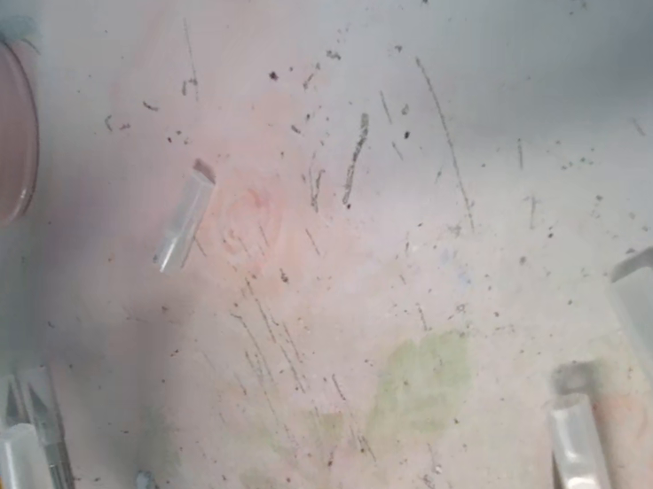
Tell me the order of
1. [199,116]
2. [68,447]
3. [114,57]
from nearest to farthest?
[199,116] → [114,57] → [68,447]

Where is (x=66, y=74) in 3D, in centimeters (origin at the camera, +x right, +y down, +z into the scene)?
(-12.3, -7.2, 30.1)

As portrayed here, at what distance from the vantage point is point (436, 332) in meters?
0.188

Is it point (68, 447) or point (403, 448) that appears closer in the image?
point (403, 448)

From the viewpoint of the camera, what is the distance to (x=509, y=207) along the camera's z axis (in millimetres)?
173

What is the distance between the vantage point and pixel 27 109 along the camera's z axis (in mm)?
317

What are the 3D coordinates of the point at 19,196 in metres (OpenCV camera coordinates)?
(-0.159, -0.021, 0.323)

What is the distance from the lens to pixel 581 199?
161mm

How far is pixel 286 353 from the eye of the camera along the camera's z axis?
22.6cm

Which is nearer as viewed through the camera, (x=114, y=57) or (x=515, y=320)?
(x=515, y=320)

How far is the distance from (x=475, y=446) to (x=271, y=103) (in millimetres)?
132

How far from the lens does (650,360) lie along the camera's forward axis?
0.149m

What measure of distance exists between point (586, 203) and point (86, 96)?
229mm

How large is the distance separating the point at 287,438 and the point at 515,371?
0.097 meters

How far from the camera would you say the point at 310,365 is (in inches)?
8.64

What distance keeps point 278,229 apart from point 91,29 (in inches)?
5.33

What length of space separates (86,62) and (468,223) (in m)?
0.201

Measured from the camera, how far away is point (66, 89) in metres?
0.302

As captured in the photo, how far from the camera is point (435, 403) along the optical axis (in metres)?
0.189

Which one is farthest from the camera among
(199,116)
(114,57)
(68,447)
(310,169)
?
(68,447)

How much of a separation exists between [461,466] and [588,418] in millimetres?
47

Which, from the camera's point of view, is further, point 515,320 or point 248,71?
point 248,71

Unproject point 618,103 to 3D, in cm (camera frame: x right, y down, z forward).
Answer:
(7.4, -3.2, 15.6)
